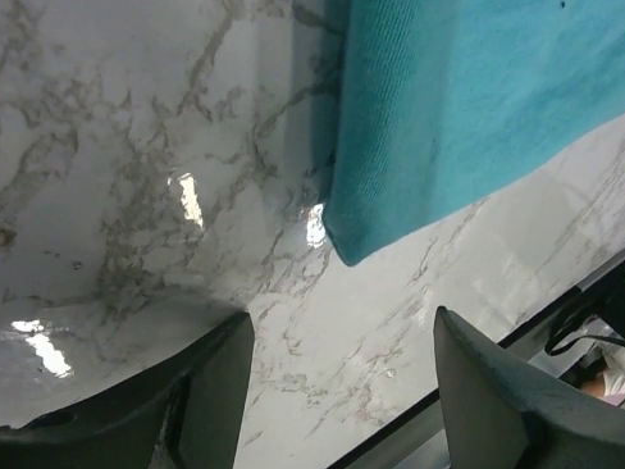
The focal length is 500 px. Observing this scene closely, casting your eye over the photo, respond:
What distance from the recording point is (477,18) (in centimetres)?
9.5

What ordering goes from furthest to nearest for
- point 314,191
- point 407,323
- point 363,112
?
point 407,323 > point 314,191 > point 363,112

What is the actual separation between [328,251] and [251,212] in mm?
39

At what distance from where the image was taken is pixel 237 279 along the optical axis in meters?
0.136

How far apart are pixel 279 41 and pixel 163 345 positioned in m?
0.084

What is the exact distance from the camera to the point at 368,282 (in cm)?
18.5

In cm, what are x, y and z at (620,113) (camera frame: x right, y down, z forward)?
(10.5, -4.2, 16.6)

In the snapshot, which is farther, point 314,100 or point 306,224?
point 306,224

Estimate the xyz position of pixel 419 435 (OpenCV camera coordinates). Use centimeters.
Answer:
(9.9, 18.7, 45.3)

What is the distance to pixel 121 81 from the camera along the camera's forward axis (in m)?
0.083

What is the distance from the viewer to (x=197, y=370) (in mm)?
97

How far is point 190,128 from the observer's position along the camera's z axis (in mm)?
96

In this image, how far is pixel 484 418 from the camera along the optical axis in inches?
3.50

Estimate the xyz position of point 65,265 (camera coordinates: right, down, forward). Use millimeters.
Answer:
(-48, 6, 100)

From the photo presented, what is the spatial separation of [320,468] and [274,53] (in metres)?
0.304

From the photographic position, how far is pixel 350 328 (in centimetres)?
20.3

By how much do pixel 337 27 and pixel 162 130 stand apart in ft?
0.130

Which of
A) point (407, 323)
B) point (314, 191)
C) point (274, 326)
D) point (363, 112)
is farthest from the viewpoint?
point (407, 323)

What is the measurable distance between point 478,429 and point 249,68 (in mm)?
81

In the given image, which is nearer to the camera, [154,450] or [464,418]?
[154,450]

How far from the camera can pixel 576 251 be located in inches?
14.22

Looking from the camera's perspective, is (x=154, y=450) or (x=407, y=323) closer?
(x=154, y=450)

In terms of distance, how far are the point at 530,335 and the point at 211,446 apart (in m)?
0.436
